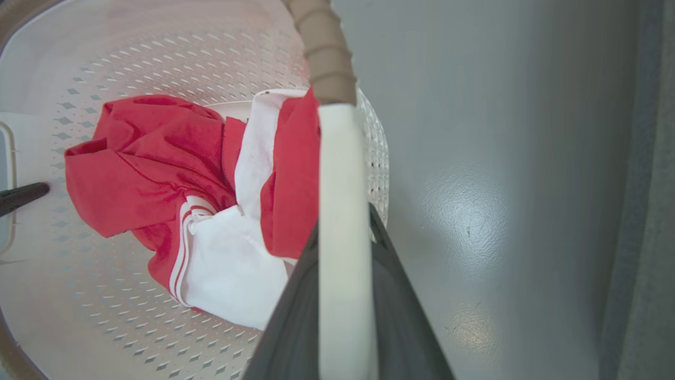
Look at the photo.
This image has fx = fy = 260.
<question>If you measured straight from the surface at (114, 208) to the surface at (278, 102) with a ruler, what would you get, in cm?</question>
<answer>12.9 centimeters</answer>
<question>i need the depth for the surface at (167, 204)
Measure in cm.</question>
<answer>16.8 centimeters</answer>
<question>distance from the surface at (265, 109) to the surface at (132, 161), in cm?</question>
<answer>8.9 centimeters</answer>
<question>Measure the surface at (208, 119) to the surface at (167, 204), straight line. Measure in cm.</question>
<answer>6.3 centimeters</answer>
<question>the depth at the surface at (265, 109), in cm?</question>
<answer>16.1 centimeters</answer>
<question>Depth to the surface at (132, 161), please. Measure in cm.</question>
<answer>15.9 centimeters</answer>
<question>Am I right that the surface at (465, 161) is closer to the camera than the surface at (114, 208), or not? Return a boolean.</question>
<answer>false</answer>
